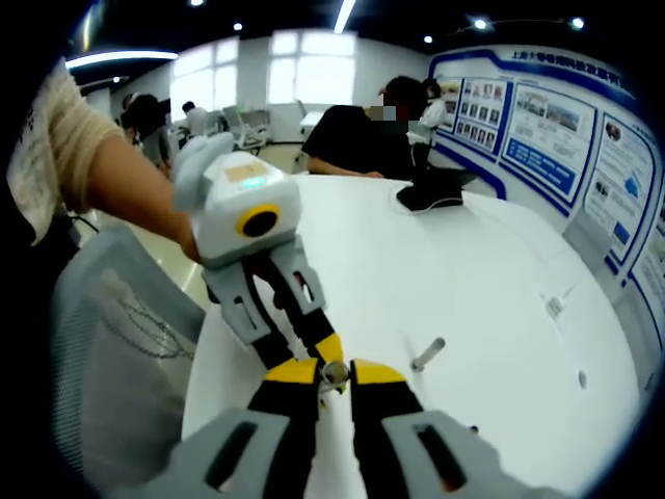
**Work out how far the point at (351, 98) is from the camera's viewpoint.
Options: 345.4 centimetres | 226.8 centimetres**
345.4 centimetres

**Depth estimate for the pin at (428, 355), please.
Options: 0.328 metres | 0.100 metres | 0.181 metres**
0.181 metres

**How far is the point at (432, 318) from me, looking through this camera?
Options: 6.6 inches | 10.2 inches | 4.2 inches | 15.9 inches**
10.2 inches

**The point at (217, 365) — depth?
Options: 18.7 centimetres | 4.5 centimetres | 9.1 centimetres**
18.7 centimetres

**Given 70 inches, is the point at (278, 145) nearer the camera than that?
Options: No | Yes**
No

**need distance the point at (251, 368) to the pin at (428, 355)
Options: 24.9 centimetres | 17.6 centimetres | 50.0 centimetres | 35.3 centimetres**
17.6 centimetres

